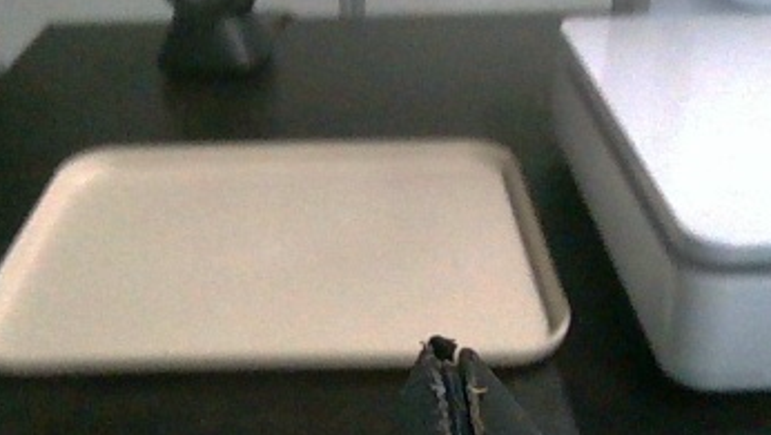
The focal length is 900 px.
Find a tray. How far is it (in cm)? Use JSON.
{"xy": [241, 255], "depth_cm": 52.2}
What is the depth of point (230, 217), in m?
0.558
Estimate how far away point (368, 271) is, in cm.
50.2
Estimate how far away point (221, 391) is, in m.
0.425
